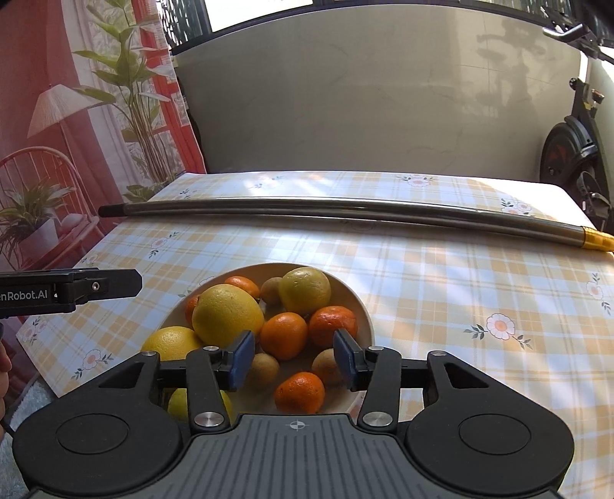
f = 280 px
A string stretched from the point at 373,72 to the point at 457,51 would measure 0.437 m.
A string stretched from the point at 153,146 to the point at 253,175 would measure 0.596 m.
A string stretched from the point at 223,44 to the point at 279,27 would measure 0.359 m.
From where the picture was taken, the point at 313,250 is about 0.335 m away.
